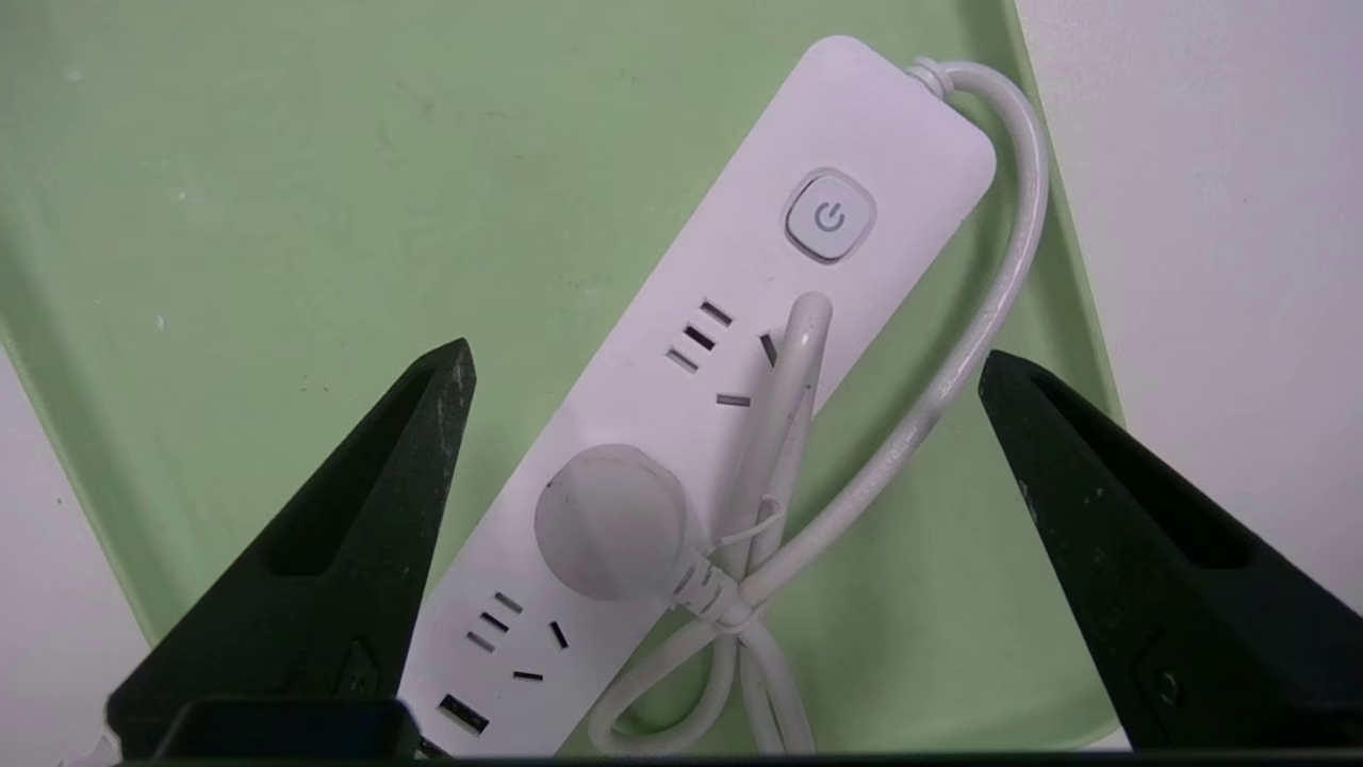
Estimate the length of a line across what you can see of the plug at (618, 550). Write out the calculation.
Real span ≈ 3.1 cm
Edges: (562, 581), (687, 514)
Apparent span = √((687 − 562)² + (581 − 514)²) = 142 px
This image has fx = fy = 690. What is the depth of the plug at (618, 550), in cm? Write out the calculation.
Distance = focal length × real span / apparent span = 690 × 3.1 / 142 = 15.1 cm
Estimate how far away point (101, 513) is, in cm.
19.2
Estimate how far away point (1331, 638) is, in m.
0.067
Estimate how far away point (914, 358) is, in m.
0.179
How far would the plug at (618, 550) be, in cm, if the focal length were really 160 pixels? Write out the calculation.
Distance = focal length × real span / apparent span = 160 × 3.1 / 142 = 3.5 cm
